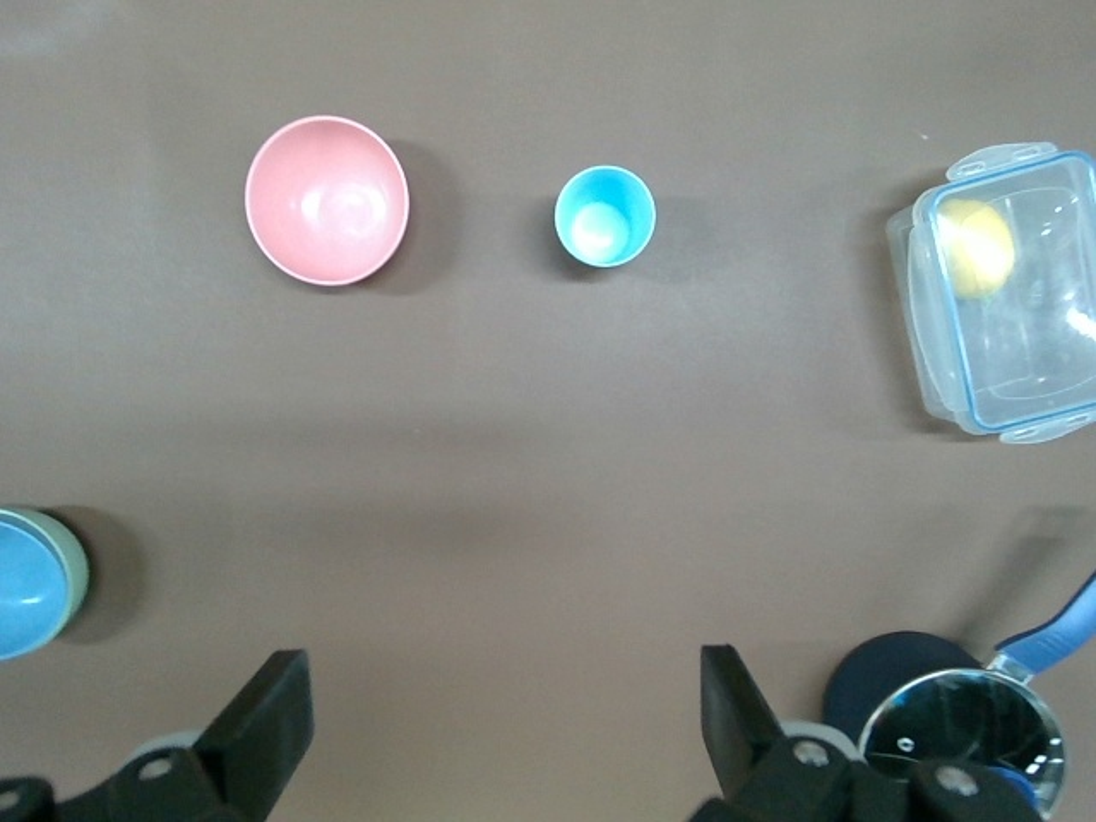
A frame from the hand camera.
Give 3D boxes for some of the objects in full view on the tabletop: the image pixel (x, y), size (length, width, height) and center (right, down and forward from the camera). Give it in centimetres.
- pink bowl: [327, 201]; [13.4, 12.8, 4.6]; [-18.5, -17.8, 57.0] cm
- blue cup: [605, 216]; [7.7, 7.2, 4.7]; [4.8, -16.4, 56.6] cm

